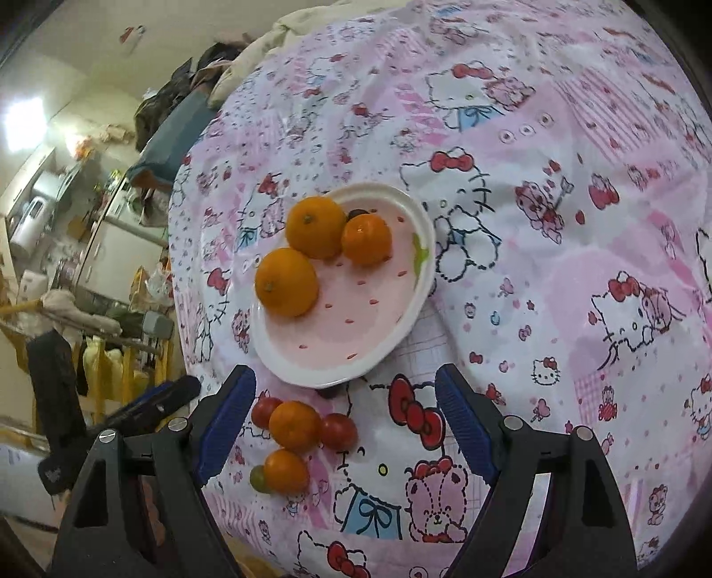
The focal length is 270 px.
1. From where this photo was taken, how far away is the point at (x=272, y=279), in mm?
Close to 232 mm.
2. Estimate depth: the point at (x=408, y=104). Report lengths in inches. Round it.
The depth is 11 in.
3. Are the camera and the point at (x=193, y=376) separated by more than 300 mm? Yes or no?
No.
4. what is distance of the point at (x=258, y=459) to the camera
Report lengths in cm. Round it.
I'd estimate 23 cm.
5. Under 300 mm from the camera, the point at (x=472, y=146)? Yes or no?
Yes.
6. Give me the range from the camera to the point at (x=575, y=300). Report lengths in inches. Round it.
The point at (x=575, y=300) sits about 5 in away.
